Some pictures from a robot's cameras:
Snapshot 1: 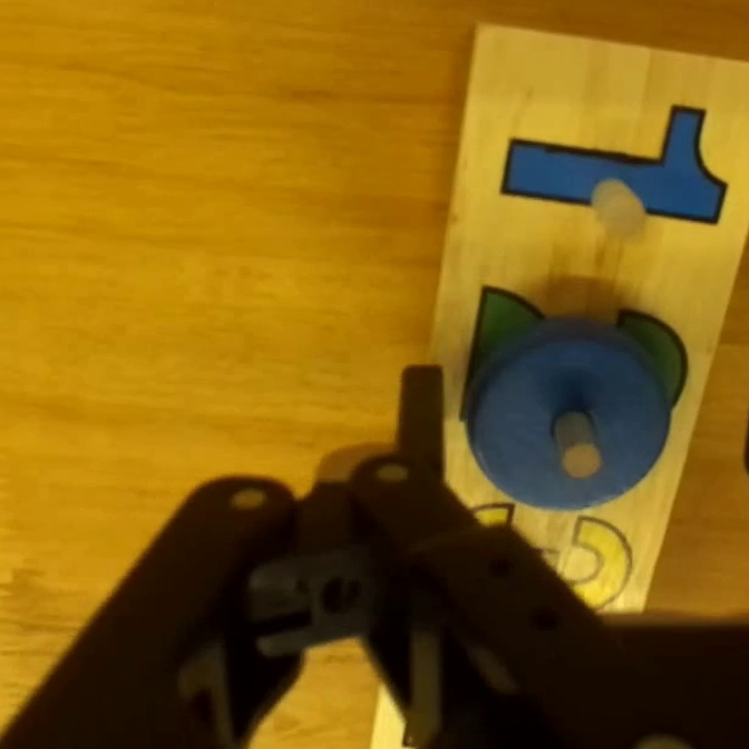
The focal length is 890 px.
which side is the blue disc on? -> right
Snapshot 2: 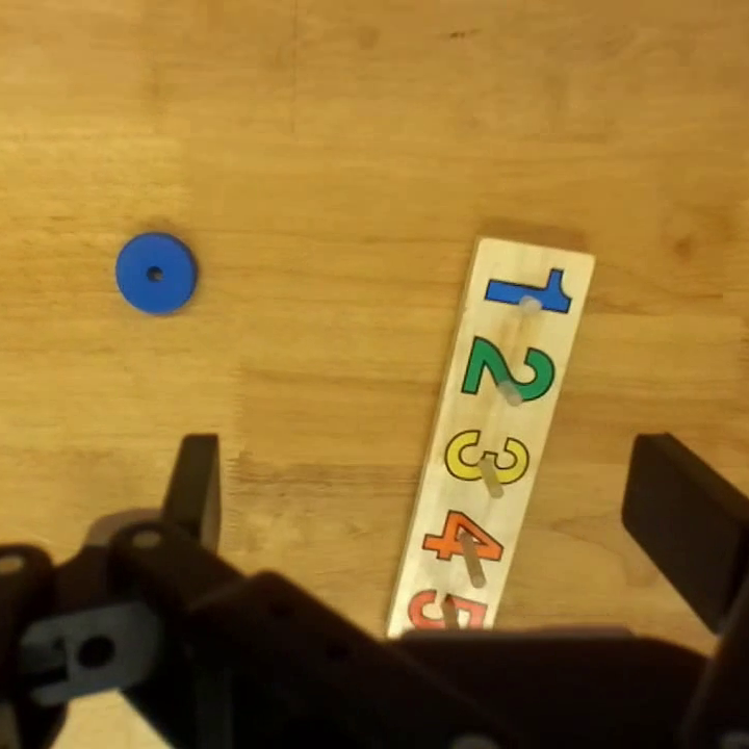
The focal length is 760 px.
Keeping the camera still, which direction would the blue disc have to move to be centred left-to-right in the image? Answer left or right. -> right
